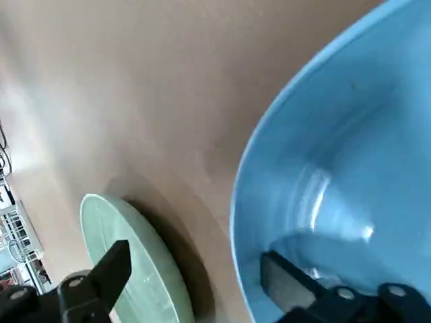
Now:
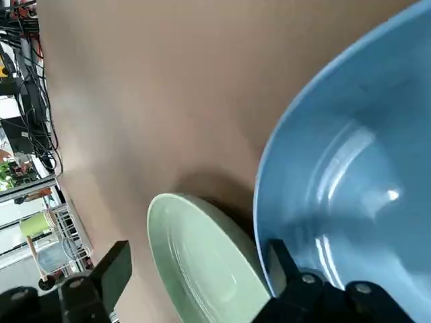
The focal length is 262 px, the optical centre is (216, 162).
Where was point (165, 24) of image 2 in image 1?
[91, 52]
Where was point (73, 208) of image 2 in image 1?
[23, 209]
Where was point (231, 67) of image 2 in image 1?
[137, 95]
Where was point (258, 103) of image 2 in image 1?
[155, 125]
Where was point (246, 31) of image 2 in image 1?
[144, 70]
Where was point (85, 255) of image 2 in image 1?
[35, 257]
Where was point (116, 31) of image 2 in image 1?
[54, 48]
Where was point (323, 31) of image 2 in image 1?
[185, 80]
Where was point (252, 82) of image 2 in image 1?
[150, 108]
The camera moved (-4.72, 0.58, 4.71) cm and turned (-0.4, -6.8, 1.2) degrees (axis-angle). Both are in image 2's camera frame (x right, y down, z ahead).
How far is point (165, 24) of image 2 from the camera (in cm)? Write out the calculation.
In image 1: (91, 52)
Lens distortion: small
Without the rotation = (91, 52) rotated by (0.4, 6.8, -1.2) degrees = (125, 57)
Disparity in x = 125 - 165 = -40 px
Pixels from centre = 125 - 216 = -91 px
Depth = (focal length × move right - pixels from centre × move ahead) / disparity = (262 × (-4.72) - (-91) × 4.71) / (-40) = (-1236.64 - (-428.61)) / (-40) = -808.03 / (-40) = 20.2 cm
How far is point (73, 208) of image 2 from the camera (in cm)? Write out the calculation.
In image 1: (23, 209)
Lens distortion: small
Without the rotation = (23, 209) rotated by (0.4, 6.8, -1.2) degrees = (68, 207)
Disparity in x = 68 - 73 = -5 px, too small to triangulate
Estimated depth ≈ 97.0 cm
